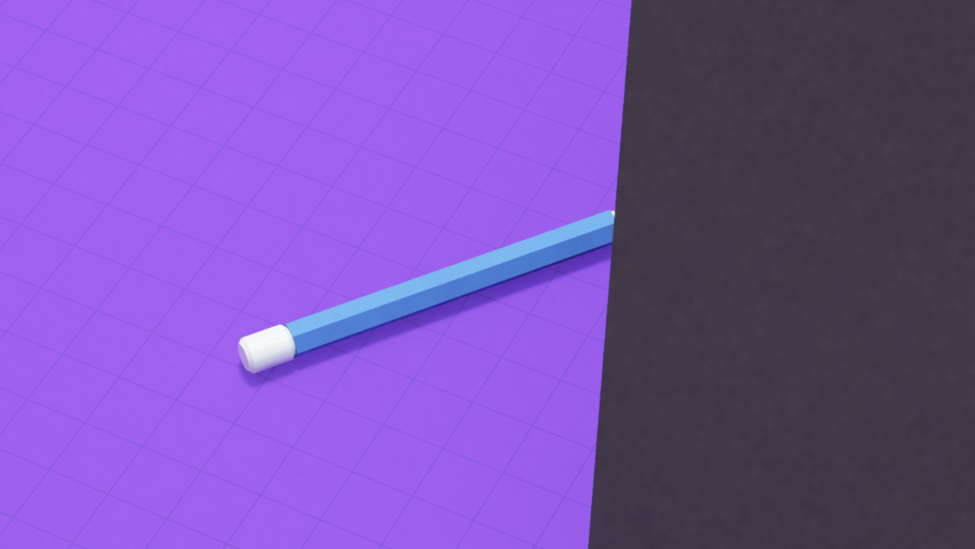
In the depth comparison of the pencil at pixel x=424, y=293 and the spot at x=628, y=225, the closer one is the spot at x=628, y=225.
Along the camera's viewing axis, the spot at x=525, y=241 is 678 mm out.
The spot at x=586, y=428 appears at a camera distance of 651 mm.
